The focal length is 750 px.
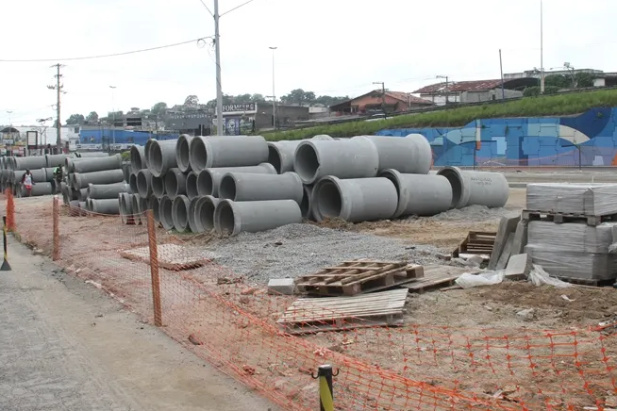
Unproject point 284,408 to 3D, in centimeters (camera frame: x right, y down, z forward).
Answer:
(-22, 191, 699)

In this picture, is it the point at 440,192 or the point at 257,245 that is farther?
the point at 440,192

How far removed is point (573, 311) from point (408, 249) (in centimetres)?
556

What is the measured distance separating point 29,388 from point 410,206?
14.3 metres

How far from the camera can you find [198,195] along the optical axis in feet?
65.4

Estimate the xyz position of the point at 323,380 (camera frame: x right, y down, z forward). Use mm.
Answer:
(77, 920, 3917)

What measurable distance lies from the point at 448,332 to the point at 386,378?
2.08 metres

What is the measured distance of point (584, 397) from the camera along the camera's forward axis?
259 inches

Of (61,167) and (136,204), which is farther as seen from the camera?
(61,167)

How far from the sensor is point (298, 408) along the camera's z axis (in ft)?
22.8

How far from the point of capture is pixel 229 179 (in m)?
19.1

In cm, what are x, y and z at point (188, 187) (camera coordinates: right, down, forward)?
(-329, -50, 2063)

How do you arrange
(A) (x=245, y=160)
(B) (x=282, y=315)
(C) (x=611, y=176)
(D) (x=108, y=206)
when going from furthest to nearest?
(C) (x=611, y=176) > (D) (x=108, y=206) > (A) (x=245, y=160) > (B) (x=282, y=315)

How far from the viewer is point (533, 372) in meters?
7.30

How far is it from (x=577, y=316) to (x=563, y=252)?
194 centimetres

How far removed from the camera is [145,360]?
29.1ft

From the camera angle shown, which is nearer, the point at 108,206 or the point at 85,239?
the point at 85,239

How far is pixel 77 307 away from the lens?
12.3 m

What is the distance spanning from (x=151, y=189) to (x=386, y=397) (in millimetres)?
16486

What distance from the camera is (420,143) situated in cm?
2232

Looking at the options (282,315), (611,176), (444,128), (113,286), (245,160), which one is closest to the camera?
(282,315)

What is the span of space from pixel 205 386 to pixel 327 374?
4224 millimetres

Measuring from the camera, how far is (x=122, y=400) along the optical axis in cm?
741
